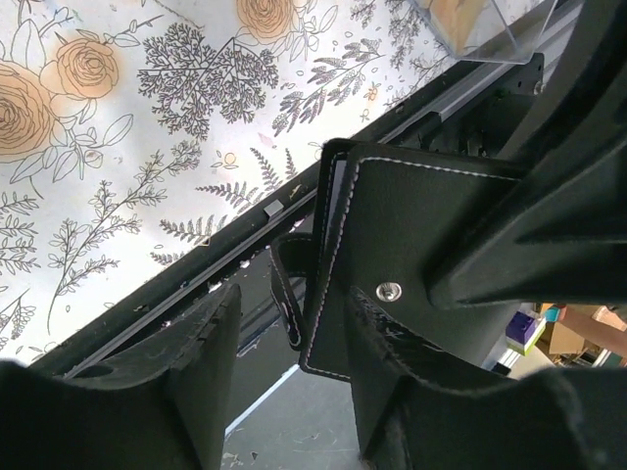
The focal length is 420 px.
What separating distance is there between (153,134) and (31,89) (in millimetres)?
58

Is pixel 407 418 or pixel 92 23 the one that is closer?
pixel 407 418

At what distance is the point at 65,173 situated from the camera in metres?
0.198

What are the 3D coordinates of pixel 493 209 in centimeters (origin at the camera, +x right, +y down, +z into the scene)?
(5.5, -0.8, 13.2)

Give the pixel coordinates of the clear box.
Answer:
(506, 34)

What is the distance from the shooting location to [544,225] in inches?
4.98

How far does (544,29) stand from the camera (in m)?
0.454

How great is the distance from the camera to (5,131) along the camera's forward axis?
6.97 inches

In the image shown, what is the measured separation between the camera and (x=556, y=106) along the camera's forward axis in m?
0.127

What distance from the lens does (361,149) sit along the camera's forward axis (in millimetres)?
123

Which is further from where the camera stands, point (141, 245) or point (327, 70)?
point (327, 70)

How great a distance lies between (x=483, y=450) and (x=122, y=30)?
22.1cm

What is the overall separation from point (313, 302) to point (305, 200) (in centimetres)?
16.6

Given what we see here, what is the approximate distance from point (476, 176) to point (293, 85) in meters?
0.174

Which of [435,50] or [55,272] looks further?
[435,50]

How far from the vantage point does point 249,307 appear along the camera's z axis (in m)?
0.308

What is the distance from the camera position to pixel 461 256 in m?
0.136

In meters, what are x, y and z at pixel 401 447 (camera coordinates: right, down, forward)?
(0.013, 0.033, 0.065)
